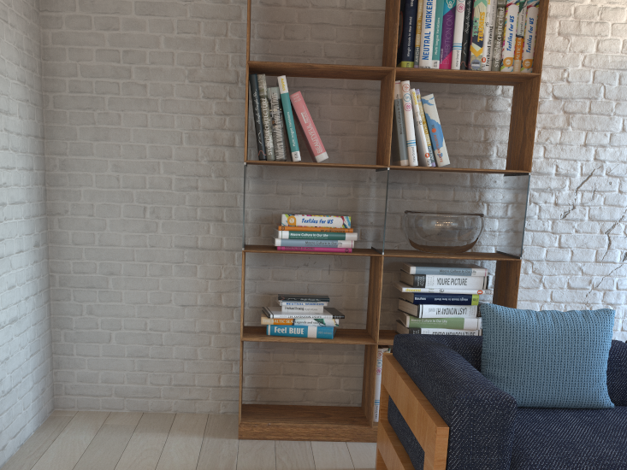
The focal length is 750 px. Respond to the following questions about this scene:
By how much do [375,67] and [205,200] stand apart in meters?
1.07

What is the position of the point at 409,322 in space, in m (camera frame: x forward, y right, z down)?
(3.64, 0.47, 0.43)

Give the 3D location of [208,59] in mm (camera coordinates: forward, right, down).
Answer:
(3842, -520, -848)

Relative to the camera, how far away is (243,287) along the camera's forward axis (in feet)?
11.6

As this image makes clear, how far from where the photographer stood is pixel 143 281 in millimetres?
3884

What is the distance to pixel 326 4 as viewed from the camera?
3866mm

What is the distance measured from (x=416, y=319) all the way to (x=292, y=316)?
1.98 feet

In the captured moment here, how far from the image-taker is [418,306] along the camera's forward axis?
3.60 meters

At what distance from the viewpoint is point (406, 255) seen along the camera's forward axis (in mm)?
3548

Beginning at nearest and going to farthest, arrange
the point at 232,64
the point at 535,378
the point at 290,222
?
the point at 535,378 → the point at 290,222 → the point at 232,64

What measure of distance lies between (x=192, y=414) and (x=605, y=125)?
2.62 m

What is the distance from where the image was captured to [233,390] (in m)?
3.95

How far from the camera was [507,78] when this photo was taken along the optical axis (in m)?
3.63

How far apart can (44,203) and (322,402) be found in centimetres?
178

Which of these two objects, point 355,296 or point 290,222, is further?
point 355,296

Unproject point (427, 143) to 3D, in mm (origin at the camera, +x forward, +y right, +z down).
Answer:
(3601, 525, -411)

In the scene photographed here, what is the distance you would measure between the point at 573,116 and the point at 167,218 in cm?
213

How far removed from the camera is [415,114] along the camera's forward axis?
3.60 metres

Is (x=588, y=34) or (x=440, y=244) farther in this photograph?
(x=588, y=34)

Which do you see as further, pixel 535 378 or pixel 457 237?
pixel 457 237

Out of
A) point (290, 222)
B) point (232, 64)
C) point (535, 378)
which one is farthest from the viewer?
point (232, 64)

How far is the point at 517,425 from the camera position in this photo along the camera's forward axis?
8.58ft

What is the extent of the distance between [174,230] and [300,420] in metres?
1.17
